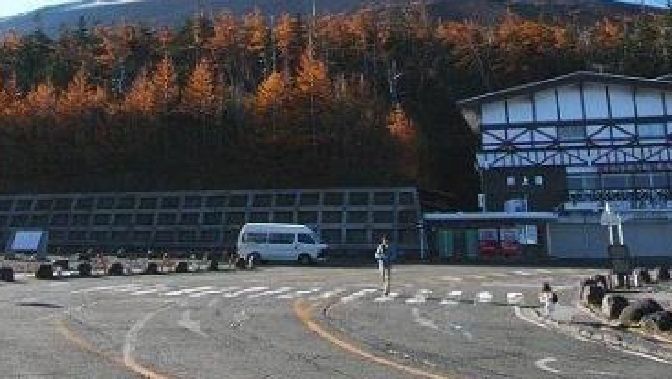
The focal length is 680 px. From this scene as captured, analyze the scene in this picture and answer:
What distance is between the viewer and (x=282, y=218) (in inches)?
1948

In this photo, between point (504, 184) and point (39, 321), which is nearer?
point (39, 321)

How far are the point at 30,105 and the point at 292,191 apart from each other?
25855mm

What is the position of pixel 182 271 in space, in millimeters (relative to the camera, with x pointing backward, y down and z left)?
(-33020, 3600, 6714)

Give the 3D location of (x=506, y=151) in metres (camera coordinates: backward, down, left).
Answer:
(-48.45, -2.78, -12.50)

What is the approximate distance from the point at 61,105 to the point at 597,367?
5764 centimetres

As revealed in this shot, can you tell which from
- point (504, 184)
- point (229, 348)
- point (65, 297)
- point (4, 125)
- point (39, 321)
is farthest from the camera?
point (4, 125)

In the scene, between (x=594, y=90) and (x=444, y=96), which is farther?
(x=444, y=96)

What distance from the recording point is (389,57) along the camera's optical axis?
68.2 m

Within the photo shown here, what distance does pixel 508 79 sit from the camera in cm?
6550

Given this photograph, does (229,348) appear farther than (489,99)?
No

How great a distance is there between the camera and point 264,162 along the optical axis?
5310 cm

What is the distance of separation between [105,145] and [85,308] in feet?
139

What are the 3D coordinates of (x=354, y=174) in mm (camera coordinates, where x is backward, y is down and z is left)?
(-50252, -1135, -1480)

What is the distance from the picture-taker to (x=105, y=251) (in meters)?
51.1

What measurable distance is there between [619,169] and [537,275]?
19198mm

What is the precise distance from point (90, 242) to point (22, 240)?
910 cm

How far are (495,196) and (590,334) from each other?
3609 cm

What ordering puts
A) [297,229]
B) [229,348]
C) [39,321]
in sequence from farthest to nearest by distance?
1. [297,229]
2. [39,321]
3. [229,348]

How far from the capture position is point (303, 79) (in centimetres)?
5469

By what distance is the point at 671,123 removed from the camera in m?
44.6

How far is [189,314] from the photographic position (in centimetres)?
1586

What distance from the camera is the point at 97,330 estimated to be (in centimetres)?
1340
